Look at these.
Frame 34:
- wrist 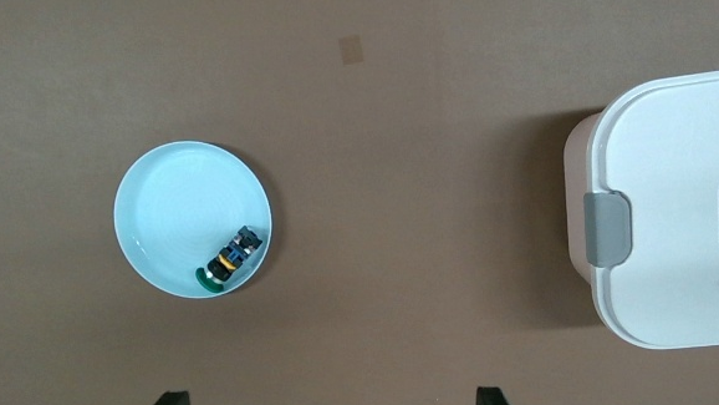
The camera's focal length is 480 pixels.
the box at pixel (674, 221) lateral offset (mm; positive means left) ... -272
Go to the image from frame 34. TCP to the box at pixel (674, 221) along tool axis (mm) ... 248
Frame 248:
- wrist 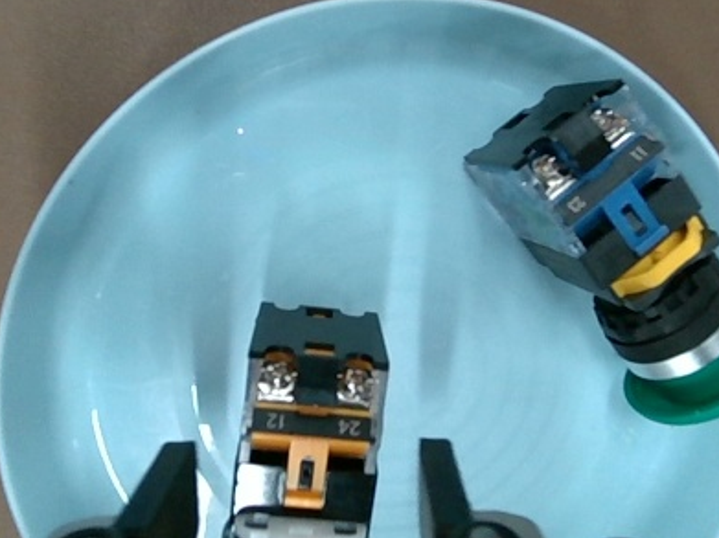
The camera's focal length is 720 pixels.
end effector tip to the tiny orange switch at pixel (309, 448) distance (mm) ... 30
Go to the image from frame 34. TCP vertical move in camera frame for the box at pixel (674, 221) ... up
